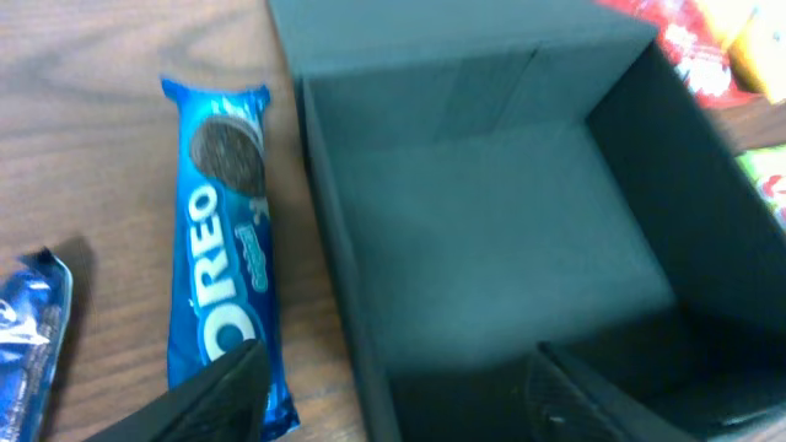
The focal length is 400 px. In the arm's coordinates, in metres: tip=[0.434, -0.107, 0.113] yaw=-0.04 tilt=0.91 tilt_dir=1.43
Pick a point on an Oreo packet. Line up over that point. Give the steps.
Oreo packet: pixel (225, 301)
Spot straight below the gripper: (376, 375)
Error right in the image ≈ -0.062 m
Error up in the image ≈ 0.031 m
Image right, in the arm's axes = (cos(yaw), sin(yaw)) = (cos(-0.04), sin(-0.04)) = (0.999, -0.040)
Image up, in the arm's axes = (-sin(yaw), cos(yaw)) = (0.040, 0.999)
Move = error right * image right + error up * image up = -0.062 * (0.999, -0.040) + 0.031 * (0.040, 0.999) = (-0.061, 0.033) m
New position = tip + move = (0.434, -0.107) + (-0.061, 0.033) = (0.373, -0.074) m
Length of the move = sqrt((-0.061)^2 + 0.033^2) = 0.069 m
Lined up before the move (within 0.02 m)? 0.069 >= 0.02, so no
